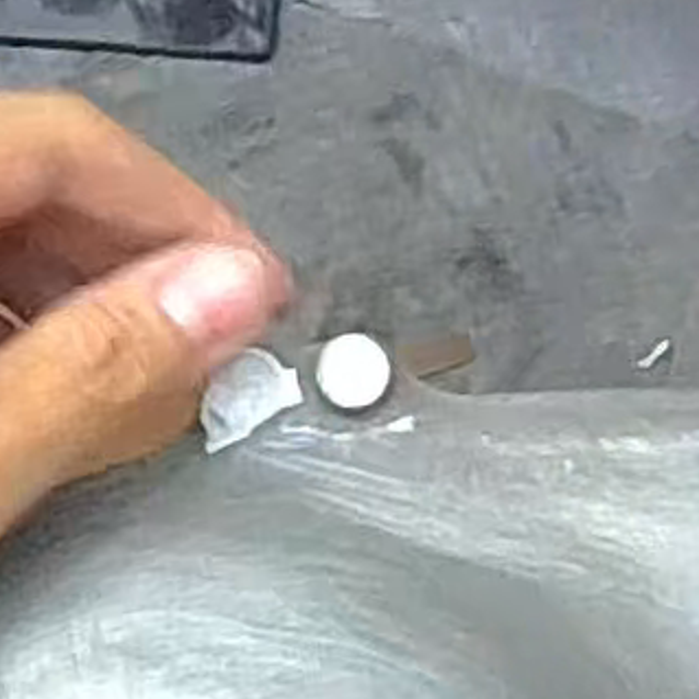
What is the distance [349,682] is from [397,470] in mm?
45

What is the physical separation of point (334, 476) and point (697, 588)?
0.058m

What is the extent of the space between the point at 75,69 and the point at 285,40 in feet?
0.395

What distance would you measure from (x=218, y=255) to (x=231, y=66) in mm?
615

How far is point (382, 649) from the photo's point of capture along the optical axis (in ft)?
0.640

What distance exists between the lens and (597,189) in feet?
2.631

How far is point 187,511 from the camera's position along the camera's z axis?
0.223 meters

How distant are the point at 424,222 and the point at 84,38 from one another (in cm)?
22.1

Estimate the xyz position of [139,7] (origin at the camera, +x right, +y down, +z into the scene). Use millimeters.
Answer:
(-121, -196, 819)

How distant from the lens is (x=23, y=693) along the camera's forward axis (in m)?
0.192

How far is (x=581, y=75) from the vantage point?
817 mm

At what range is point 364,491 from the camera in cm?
22.6

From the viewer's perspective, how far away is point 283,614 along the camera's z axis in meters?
0.196

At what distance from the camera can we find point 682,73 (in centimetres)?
82.0

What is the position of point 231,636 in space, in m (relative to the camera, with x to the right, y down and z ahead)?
(-0.016, 0.038, 0.193)

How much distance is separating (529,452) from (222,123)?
598 mm

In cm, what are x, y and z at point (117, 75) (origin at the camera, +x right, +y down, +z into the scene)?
(-13.1, -15.4, 80.4)

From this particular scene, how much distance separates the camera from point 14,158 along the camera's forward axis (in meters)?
0.205
